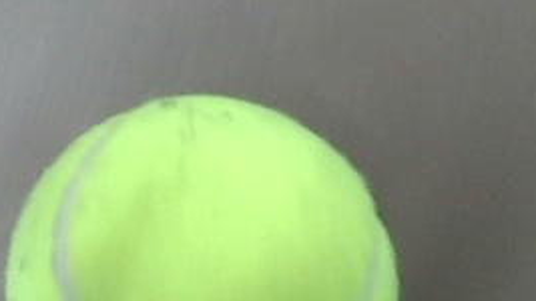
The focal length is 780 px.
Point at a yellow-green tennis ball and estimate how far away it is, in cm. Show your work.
Position in the image: (205, 283)
Endpoints: (7, 290), (396, 290)
Size in pixels = 396 - 7 = 389 px
Actual size ~ 6.5 cm
Depth = focal length * actual size / size in pixels = 780 * 6.5 / 389 = 13.0 cm
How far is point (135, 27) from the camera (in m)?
0.15
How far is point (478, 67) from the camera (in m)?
0.16
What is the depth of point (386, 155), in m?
0.16
